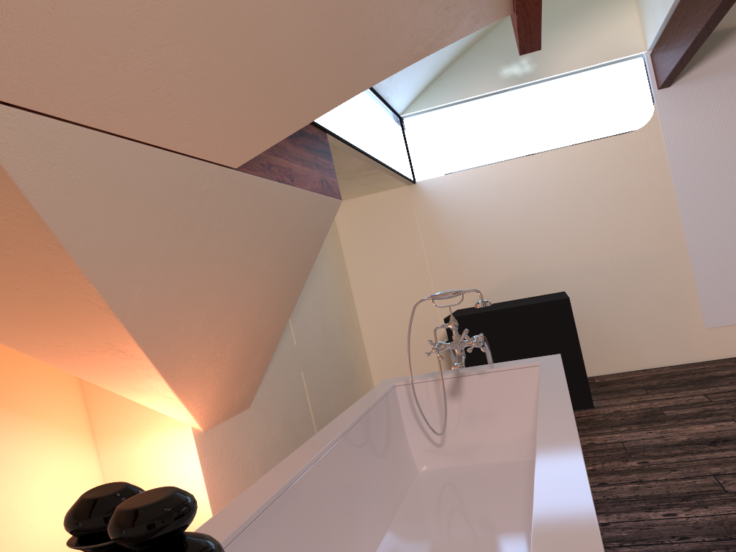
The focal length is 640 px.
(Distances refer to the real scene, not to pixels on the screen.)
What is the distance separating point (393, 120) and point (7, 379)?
12.6ft

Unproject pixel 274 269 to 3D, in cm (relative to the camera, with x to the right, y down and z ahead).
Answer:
(-42, -14, 288)

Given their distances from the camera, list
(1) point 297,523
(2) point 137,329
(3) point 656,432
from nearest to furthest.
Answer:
1. (1) point 297,523
2. (2) point 137,329
3. (3) point 656,432

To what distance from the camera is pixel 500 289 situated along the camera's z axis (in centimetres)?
550

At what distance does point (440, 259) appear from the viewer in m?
5.61

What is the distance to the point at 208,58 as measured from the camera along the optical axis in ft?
5.07

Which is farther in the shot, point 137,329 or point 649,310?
point 649,310

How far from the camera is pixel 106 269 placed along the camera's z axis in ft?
5.71

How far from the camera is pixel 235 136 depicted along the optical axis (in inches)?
76.6

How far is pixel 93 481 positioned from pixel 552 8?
490 centimetres

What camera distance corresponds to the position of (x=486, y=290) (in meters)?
5.53

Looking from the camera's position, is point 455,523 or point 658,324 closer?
point 455,523

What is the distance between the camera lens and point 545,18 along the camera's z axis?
531cm

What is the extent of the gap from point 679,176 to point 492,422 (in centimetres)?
346

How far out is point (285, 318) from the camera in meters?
3.36

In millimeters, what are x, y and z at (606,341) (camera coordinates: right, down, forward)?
(1993, 336, 5312)

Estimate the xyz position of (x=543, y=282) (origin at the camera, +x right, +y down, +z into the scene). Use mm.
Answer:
(1490, -164, 5401)

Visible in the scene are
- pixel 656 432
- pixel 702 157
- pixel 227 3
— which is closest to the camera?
pixel 227 3

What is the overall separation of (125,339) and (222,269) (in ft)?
1.58

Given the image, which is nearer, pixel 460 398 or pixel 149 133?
pixel 149 133

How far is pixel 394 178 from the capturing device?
16.9 ft

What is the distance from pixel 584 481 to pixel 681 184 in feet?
15.0

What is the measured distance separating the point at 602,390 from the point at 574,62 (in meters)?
2.69
